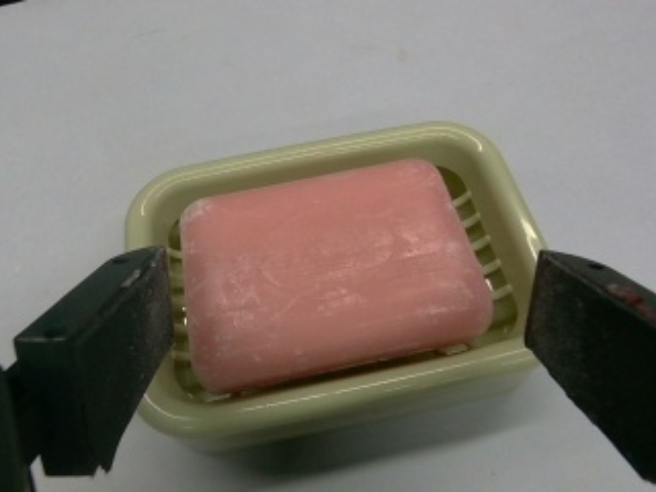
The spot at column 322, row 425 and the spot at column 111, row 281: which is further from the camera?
The spot at column 322, row 425 is more distant.

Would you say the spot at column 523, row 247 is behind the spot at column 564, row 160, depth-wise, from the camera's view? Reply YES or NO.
NO

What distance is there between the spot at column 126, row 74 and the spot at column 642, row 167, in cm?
Somewhere around 23.1 cm.

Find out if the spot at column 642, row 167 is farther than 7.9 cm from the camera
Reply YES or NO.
YES

